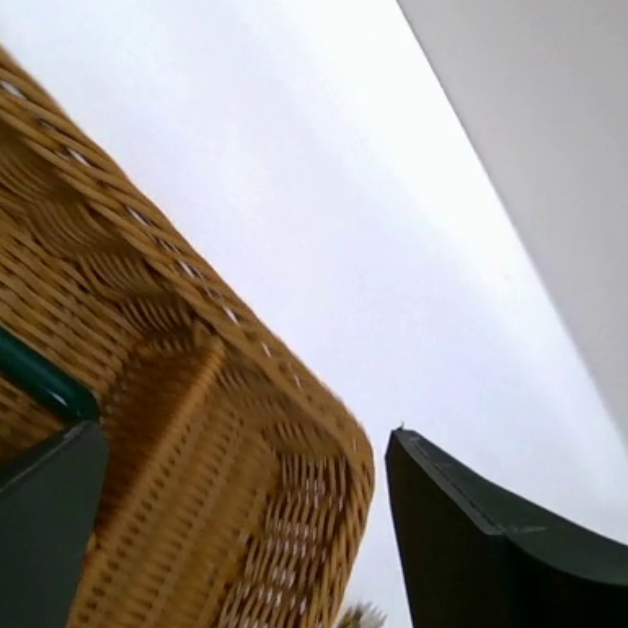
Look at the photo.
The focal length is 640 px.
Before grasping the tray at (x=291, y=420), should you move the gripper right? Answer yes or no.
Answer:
yes
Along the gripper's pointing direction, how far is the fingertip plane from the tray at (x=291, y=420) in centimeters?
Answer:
9.1 cm forward.
